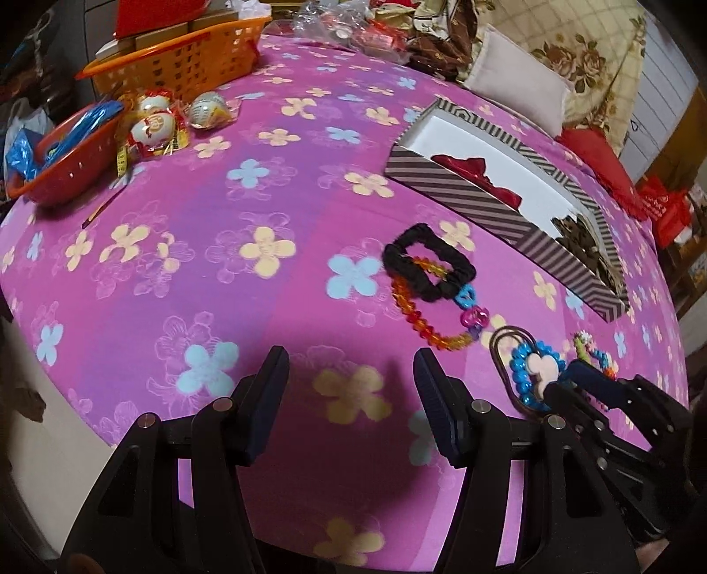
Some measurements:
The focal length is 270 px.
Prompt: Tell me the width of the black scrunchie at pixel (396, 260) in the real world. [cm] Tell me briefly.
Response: Measured across, the black scrunchie at pixel (396, 260) comes to 5.8cm.

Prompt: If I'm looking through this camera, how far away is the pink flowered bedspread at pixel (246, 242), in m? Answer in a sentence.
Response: Measured from the camera, the pink flowered bedspread at pixel (246, 242) is 0.180m away.

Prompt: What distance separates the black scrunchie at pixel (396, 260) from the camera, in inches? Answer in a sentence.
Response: In this image, the depth of the black scrunchie at pixel (396, 260) is roughly 7.0in.

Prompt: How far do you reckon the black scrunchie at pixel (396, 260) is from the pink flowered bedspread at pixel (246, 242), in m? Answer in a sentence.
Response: The Euclidean distance from the black scrunchie at pixel (396, 260) to the pink flowered bedspread at pixel (246, 242) measures 0.104m.

